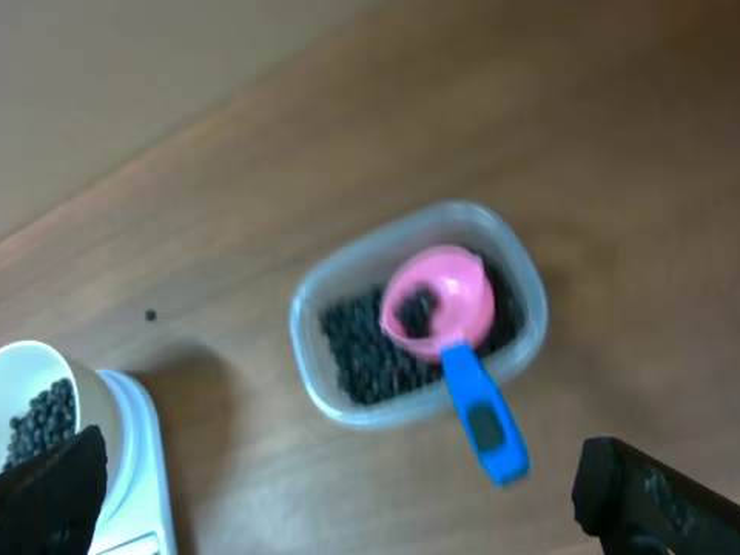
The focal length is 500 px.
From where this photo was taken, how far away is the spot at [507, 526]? Approx. 32.5 cm
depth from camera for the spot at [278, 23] Approx. 50.9 cm
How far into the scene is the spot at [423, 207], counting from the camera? Approx. 42.6 cm
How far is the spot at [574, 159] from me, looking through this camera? Approx. 39.4 cm
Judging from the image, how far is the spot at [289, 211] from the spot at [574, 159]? Approx. 25.1 cm
